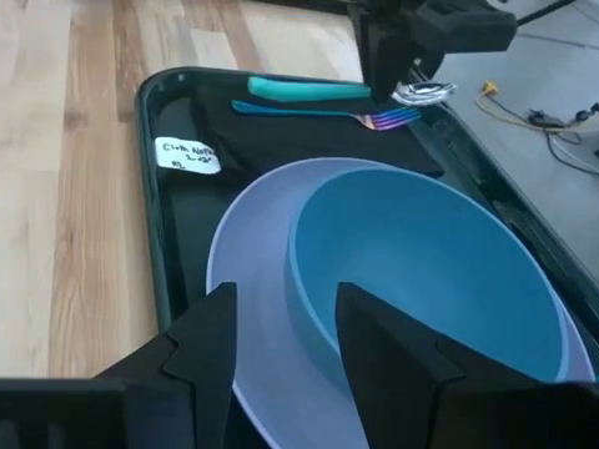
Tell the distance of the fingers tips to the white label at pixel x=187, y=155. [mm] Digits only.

227

